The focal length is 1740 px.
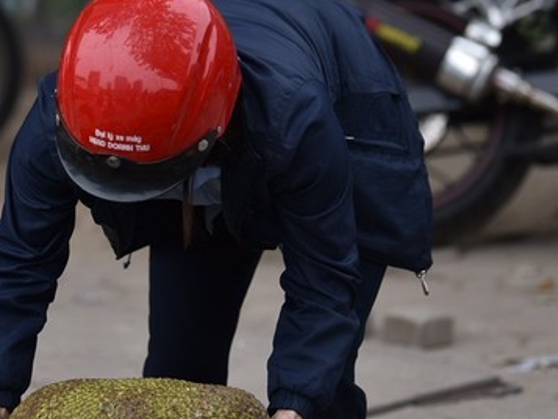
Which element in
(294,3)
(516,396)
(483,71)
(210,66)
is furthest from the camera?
(483,71)

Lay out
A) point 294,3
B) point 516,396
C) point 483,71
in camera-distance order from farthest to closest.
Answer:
point 483,71 → point 516,396 → point 294,3

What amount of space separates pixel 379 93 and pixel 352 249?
0.33m

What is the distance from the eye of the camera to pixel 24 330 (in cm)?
250

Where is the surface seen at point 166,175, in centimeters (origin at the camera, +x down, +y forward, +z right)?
(-4, 231, -15)

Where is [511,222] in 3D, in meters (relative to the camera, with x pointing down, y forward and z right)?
(0.04, 6.02, 0.79)

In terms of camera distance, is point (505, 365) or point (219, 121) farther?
point (505, 365)

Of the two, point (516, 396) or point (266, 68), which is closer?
point (266, 68)

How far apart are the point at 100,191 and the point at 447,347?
2.46 metres

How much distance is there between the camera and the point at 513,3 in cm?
536

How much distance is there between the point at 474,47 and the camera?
16.9 ft

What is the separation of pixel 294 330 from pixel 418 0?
10.5 feet

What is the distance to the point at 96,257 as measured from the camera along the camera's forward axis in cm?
564

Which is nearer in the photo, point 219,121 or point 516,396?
point 219,121

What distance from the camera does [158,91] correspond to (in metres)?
2.24

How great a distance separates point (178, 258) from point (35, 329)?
352 millimetres

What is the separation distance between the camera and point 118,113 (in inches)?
88.6

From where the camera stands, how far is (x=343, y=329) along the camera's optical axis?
2.42 metres

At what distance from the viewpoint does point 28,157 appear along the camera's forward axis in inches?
96.4

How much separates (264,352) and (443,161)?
48.2 inches

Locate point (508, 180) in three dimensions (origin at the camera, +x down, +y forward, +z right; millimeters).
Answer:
(-90, 5402, 703)

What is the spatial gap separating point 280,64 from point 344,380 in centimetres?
54

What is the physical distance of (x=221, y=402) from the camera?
2.37m
